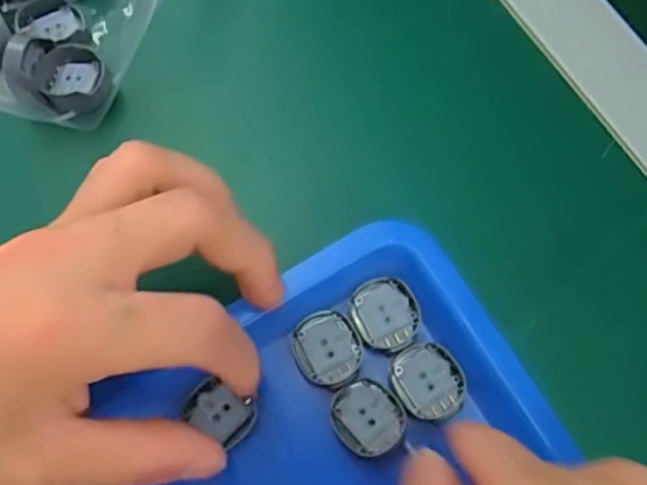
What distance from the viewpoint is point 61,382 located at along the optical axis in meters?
0.178

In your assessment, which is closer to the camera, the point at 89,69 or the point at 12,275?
the point at 12,275

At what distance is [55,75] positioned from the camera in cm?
28.1

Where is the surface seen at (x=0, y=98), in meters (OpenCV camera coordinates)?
(-0.133, -0.059, 0.269)

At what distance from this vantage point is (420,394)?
0.248 m

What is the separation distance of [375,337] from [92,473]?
0.367ft

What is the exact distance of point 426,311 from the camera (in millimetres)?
249

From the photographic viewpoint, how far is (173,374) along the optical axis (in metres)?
0.237

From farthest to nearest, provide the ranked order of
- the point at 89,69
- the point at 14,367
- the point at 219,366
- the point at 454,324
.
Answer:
the point at 89,69
the point at 454,324
the point at 219,366
the point at 14,367

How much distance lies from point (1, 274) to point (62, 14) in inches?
6.39

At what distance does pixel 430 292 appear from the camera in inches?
9.74

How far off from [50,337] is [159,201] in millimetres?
53

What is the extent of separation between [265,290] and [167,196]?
4.8cm

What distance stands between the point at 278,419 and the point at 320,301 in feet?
0.166

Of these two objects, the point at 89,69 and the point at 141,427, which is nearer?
the point at 141,427

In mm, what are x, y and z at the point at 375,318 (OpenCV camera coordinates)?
(21, 30, 256)

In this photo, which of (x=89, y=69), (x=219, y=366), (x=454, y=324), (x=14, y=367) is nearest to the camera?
(x=14, y=367)

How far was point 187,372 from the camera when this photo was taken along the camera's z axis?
0.238m

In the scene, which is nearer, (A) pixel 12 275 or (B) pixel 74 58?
(A) pixel 12 275

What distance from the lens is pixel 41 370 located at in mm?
173

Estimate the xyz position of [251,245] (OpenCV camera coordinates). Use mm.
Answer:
(-23, 1, 212)

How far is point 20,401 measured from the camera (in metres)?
0.174

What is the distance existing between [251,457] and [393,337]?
0.246ft
